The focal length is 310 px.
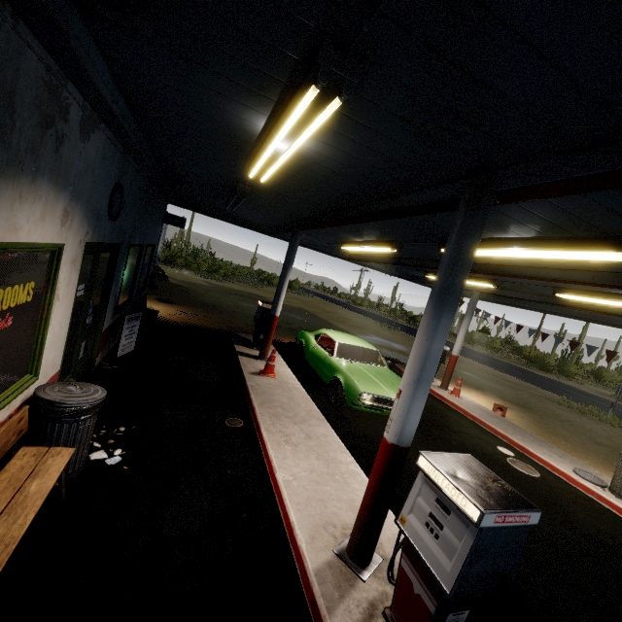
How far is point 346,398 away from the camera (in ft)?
23.7

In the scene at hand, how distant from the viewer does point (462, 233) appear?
2.86m

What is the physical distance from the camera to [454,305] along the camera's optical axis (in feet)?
9.56

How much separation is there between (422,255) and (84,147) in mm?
7405

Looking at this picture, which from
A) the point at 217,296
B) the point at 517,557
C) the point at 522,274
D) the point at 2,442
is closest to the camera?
the point at 517,557

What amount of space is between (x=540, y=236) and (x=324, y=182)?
3063 mm

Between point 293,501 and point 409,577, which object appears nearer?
point 409,577

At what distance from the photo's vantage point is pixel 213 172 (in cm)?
589

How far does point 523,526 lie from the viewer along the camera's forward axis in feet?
7.50

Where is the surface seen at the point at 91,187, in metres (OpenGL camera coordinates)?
(-2.69, 1.52, -3.82)

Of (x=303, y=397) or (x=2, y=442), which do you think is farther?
(x=303, y=397)

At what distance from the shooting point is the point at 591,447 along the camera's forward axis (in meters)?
10.2

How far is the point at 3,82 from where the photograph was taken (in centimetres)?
198

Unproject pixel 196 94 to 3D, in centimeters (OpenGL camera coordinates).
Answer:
(-110, 208, -299)

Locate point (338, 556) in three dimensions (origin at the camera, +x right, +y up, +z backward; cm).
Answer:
(29, -257, -326)

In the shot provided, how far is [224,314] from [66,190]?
12625 millimetres

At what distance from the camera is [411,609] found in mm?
2572

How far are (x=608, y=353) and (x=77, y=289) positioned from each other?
43.6ft

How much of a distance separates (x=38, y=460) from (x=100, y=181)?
3315 millimetres

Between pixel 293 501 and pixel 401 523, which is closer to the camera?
pixel 401 523

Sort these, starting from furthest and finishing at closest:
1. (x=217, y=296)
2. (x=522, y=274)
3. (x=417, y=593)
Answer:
(x=217, y=296)
(x=522, y=274)
(x=417, y=593)

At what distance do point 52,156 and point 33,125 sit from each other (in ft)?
1.38

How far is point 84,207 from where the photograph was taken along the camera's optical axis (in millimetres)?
3730
